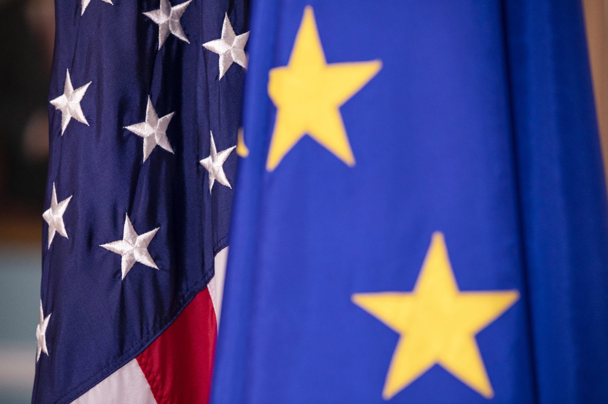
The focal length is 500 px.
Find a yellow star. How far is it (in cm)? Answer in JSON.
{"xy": [437, 324], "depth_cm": 30.7}
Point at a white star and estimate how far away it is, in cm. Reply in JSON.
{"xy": [152, 131], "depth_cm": 49.3}
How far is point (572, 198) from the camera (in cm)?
30.2
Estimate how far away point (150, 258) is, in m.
0.485
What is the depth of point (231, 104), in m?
0.484
